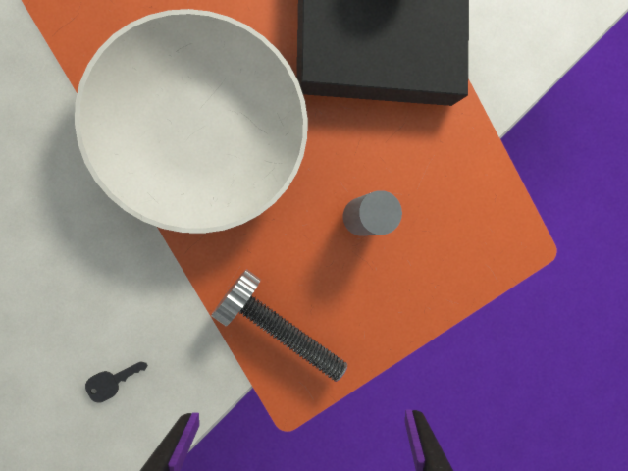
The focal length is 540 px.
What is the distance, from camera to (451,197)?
0.41 metres

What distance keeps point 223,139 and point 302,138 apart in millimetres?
62

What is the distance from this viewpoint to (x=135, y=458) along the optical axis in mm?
377

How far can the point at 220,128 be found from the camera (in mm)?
384

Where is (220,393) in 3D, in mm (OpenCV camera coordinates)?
(-65, 111, 386)

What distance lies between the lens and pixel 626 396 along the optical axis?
1.33 metres

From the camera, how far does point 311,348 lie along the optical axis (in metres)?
0.37

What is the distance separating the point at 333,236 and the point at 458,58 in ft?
0.51

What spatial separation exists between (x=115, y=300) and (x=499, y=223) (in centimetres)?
28.7

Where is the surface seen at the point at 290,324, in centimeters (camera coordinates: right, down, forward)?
(-1.5, 6.1, 37.4)

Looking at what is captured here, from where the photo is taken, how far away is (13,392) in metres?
0.37

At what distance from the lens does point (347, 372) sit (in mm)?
399

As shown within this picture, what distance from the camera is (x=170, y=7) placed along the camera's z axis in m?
0.38

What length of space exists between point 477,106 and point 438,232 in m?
0.10
